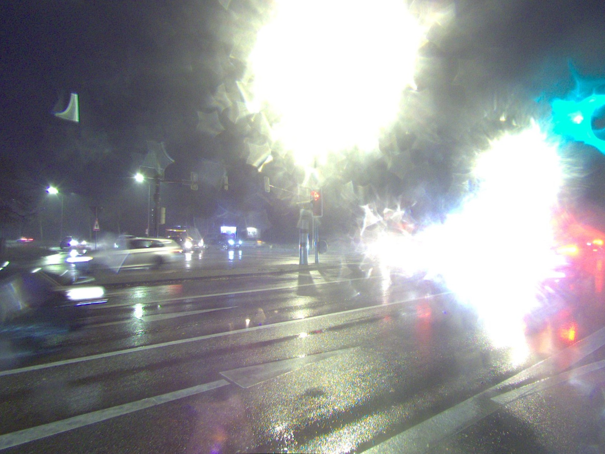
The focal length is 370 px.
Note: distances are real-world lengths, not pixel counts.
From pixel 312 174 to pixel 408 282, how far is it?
26.4 ft

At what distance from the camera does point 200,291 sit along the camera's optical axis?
8972mm

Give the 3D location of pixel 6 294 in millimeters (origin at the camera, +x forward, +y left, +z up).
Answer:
(4195, 3465, -755)

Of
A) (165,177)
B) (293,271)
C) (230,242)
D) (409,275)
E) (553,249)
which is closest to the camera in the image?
(553,249)

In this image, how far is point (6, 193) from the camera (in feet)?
100.0

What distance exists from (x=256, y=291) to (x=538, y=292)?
7215 millimetres

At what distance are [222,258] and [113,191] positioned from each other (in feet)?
191

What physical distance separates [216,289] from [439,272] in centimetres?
835

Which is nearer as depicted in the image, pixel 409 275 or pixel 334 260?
pixel 409 275

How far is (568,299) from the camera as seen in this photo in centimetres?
966

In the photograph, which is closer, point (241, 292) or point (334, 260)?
point (241, 292)

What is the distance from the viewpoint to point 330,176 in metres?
17.5

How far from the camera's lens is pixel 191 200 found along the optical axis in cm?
5975

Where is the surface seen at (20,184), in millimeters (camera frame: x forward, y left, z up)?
(31685, 24889, 3613)

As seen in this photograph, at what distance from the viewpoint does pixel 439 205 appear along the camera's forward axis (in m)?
44.9

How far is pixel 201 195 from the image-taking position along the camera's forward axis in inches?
2420

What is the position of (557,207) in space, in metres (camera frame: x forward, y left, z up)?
(10.06, -6.63, 0.50)

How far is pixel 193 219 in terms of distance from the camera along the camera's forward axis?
60.1 m

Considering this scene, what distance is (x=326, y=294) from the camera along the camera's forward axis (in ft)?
28.1

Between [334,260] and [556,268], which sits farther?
[334,260]

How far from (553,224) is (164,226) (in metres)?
41.7

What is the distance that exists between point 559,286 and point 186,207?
54.4m

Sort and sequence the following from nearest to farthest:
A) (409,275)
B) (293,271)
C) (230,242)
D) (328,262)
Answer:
(409,275) → (293,271) → (328,262) → (230,242)
